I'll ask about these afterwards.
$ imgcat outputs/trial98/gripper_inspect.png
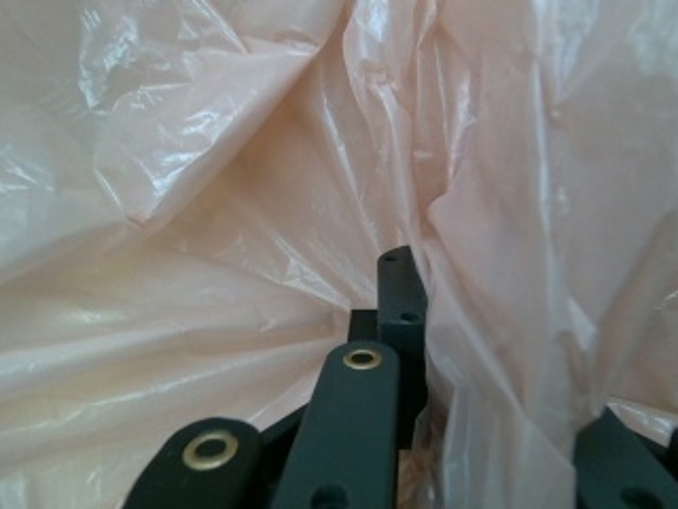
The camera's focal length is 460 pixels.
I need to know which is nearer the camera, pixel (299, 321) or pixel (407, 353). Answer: Pixel (407, 353)
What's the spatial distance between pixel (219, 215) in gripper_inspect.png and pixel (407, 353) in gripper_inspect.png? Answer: 14.0 centimeters
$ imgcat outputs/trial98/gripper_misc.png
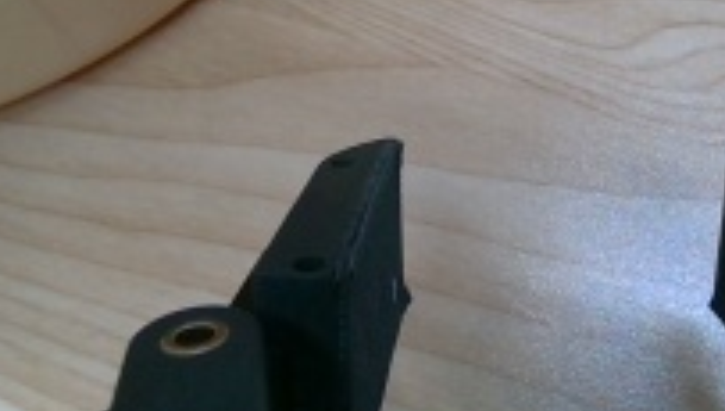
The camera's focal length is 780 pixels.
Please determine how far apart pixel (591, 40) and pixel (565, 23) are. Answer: 0.7 centimeters
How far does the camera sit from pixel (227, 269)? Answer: 14.0 centimeters
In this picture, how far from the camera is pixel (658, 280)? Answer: 12.1 centimeters
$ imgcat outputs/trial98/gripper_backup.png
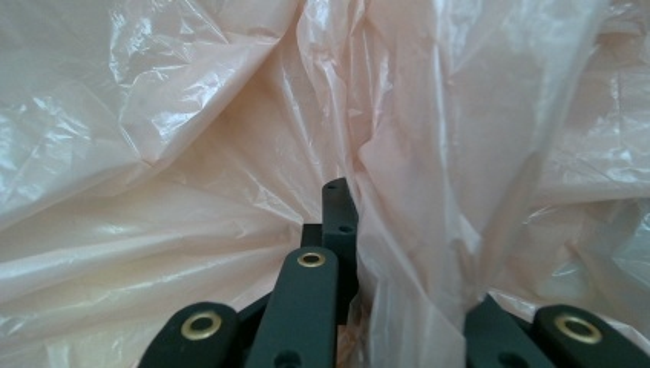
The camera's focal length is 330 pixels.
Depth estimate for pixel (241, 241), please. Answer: 17.7 centimeters
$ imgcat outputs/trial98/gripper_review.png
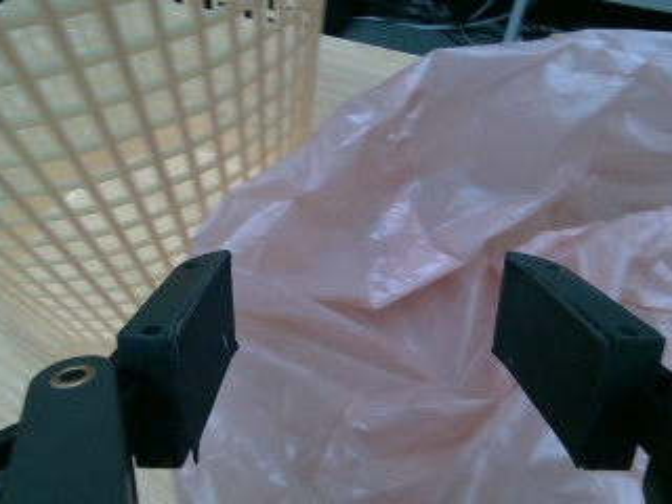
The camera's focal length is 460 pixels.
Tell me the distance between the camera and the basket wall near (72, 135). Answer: 13.2 centimeters
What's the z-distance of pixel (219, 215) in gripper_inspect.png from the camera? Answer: 20.3 centimeters
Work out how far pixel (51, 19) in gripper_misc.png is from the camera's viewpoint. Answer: 14.9 centimeters
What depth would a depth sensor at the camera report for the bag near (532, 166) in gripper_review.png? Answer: 22.4 centimeters
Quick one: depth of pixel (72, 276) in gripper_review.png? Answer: 17.5 centimeters
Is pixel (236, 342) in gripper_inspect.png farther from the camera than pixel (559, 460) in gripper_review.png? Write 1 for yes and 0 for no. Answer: 1
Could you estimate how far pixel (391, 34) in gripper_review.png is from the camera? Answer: 182.9 centimeters
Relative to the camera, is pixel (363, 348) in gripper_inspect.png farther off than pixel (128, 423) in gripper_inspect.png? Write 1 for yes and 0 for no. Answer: 0
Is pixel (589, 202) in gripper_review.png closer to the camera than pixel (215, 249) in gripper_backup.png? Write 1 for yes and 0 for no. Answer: 0
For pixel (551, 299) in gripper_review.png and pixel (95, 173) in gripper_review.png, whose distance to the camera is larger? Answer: Pixel (95, 173) in gripper_review.png
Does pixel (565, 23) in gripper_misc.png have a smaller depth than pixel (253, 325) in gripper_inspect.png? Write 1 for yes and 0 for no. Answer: 1
